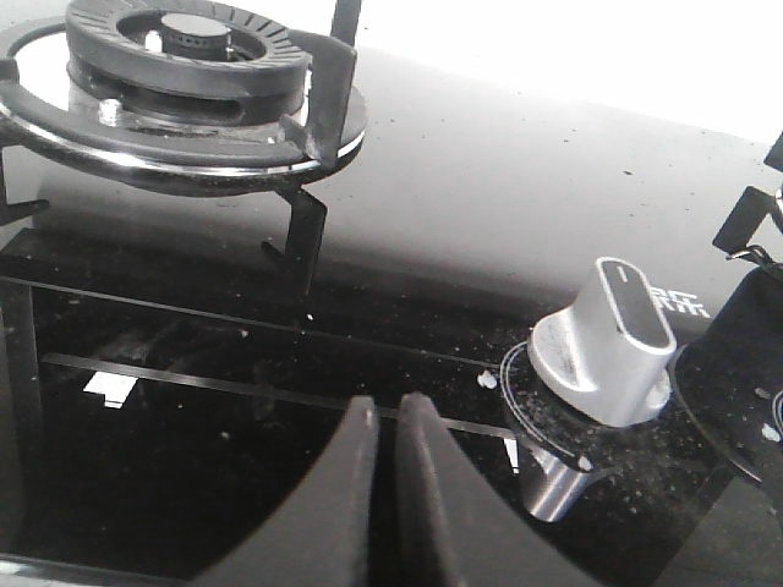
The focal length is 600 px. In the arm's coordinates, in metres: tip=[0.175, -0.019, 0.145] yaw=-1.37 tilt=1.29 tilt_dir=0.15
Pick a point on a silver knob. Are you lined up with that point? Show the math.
Silver knob: pixel (608, 344)
Spot straight below the gripper: (356, 537)
Gap right in the image: about 0.062 m
Gap up in the image: about 0.047 m
Image right, in the arm's axes = (cos(yaw), sin(yaw)) = (cos(-1.37), sin(-1.37)) = (0.199, -0.980)
Image up, in the arm's axes = (-sin(yaw), cos(yaw)) = (0.980, 0.199)
Move = gap right * image right + gap up * image up = 0.062 * (0.199, -0.980) + 0.047 * (0.980, 0.199) = (0.058, -0.051) m
Goal = tip + move = (0.175, -0.019) + (0.058, -0.051) = (0.233, -0.070) m
Distance to move = sqrt(0.058^2 + (-0.051)^2) = 0.077 m
Lined up (within 0.02 m)? 0.077 >= 0.02, so no
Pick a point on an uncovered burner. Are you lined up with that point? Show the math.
Uncovered burner: pixel (185, 73)
Spot straight below the gripper: (356, 537)
Gap right in the image: about -0.088 m
Gap up in the image: about 0.183 m
Image right, in the arm's axes = (cos(yaw), sin(yaw)) = (cos(-1.37), sin(-1.37)) = (0.199, -0.980)
Image up, in the arm's axes = (-sin(yaw), cos(yaw)) = (0.980, 0.199)
Move = gap right * image right + gap up * image up = -0.088 * (0.199, -0.980) + 0.183 * (0.980, 0.199) = (0.162, 0.123) m
Goal = tip + move = (0.175, -0.019) + (0.162, 0.123) = (0.337, 0.104) m
Distance to move = sqrt(0.162^2 + 0.123^2) = 0.203 m
Lined up (within 0.02 m)? 0.203 >= 0.02, so no
